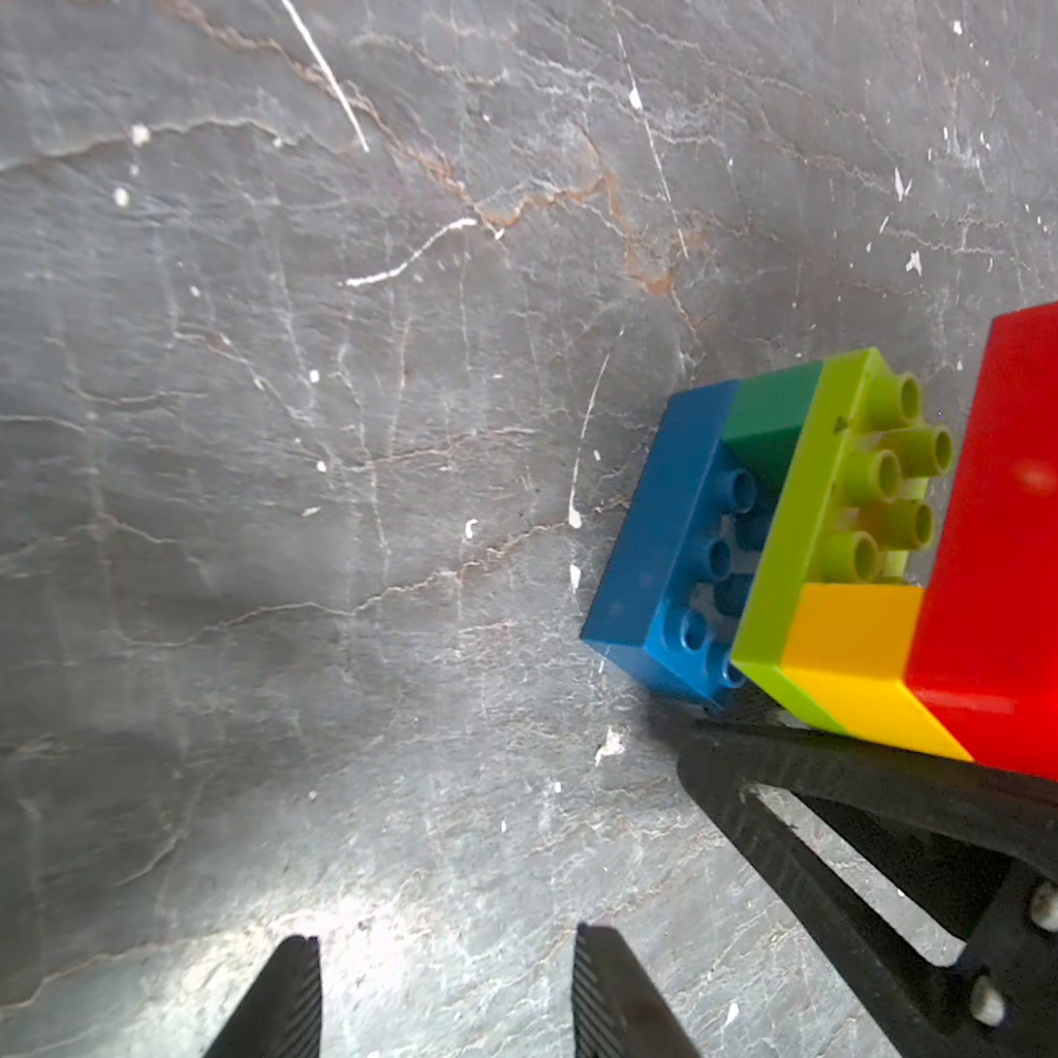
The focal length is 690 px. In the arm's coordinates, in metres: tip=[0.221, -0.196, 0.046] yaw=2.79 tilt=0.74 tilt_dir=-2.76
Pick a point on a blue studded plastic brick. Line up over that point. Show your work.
Blue studded plastic brick: at (668, 602)
Going straight down, the gripper lands at: (336, 886)
Offset right in the image ~ 0.068 m
Offset up in the image ~ 0.047 m
Image right, in the arm's axes = (cos(yaw), sin(yaw)) = (cos(2.79), sin(2.79)) = (-0.939, 0.344)
Image up, in the arm's axes = (-sin(yaw), cos(yaw)) = (-0.344, -0.939)
Move = offset right * image right + offset up * image up = 0.068 * (-0.939, 0.344) + 0.047 * (-0.344, -0.939) = (-0.080, -0.021) m
Goal = tip + move = (0.221, -0.196) + (-0.080, -0.021) = (0.141, -0.217) m
Length of the move = sqrt((-0.080)**2 + (-0.021)**2) = 0.083 m
Lined up before moving (within 0.02 m)? 0.083 >= 0.02, so no
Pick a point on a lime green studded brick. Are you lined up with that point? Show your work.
Lime green studded brick: at (854, 517)
Going straight down, the gripper lands at: (336, 886)
Offset right in the image ~ 0.084 m
Offset up in the image ~ 0.063 m
Image right, in the arm's axes = (cos(yaw), sin(yaw)) = (cos(2.79), sin(2.79)) = (-0.939, 0.344)
Image up, in the arm's axes = (-sin(yaw), cos(yaw)) = (-0.344, -0.939)
Move = offset right * image right + offset up * image up = 0.084 * (-0.939, 0.344) + 0.063 * (-0.344, -0.939) = (-0.101, -0.030) m
Goal = tip + move = (0.221, -0.196) + (-0.101, -0.030) = (0.120, -0.226) m
Length of the move = sqrt((-0.101)**2 + (-0.030)**2) = 0.105 m
Lined up (within 0.02 m)? 0.105 >= 0.02, so no
